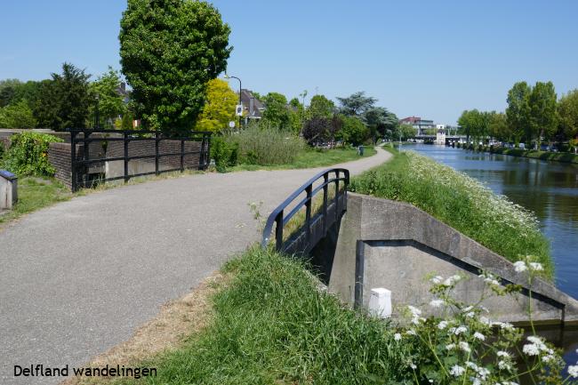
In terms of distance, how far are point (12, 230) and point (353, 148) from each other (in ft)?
181

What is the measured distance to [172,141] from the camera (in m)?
17.5

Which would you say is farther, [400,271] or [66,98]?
[66,98]

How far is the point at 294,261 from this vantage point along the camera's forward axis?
6691 mm

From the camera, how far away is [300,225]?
9.15m

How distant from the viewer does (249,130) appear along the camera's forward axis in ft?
79.1

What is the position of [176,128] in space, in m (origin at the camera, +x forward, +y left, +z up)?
(31.94, 6.61, 3.76)

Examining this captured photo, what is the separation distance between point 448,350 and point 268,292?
2158 mm

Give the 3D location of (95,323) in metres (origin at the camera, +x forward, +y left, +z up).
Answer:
(5.02, 1.78, -1.21)

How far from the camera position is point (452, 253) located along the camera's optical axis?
35.2 ft

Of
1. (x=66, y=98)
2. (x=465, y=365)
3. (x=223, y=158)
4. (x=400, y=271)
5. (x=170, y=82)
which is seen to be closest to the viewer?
(x=465, y=365)

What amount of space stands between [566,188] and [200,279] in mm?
32839

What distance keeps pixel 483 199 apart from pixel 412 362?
42.4 ft

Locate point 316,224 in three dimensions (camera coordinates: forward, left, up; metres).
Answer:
(8.65, -0.43, -0.51)

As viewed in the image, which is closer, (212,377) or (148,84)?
(212,377)

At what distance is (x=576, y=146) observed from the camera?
71188 mm

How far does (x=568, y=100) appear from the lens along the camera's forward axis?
76000 millimetres

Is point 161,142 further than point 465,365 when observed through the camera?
Yes

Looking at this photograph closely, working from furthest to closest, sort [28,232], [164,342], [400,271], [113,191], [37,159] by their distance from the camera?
[37,159] > [113,191] > [400,271] > [28,232] > [164,342]

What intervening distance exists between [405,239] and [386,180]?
163 cm

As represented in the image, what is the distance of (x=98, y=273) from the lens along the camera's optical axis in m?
6.47

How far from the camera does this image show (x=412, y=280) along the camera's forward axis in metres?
10.3

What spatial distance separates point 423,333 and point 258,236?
4414 millimetres
